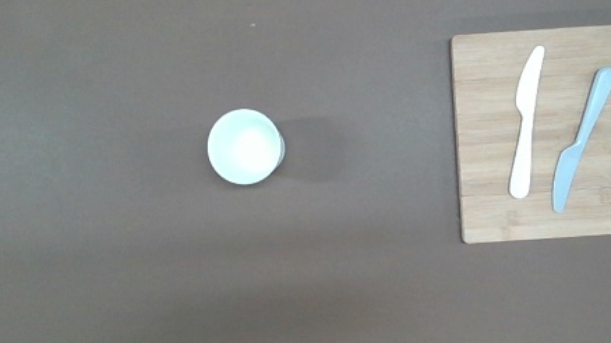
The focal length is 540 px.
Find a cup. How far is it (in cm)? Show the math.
Pixel: (244, 147)
Edge pixels: (218, 120), (271, 173)
Size in the image = sqrt((271 - 218)^2 + (173 - 120)^2) = 75 px
True size: about 7.7 cm
Depth = focal length * true size / size in the image = 540 * 7.7 / 75 = 55.4 cm
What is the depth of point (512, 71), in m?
0.621
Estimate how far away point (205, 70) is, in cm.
63.1
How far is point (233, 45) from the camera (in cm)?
63.0
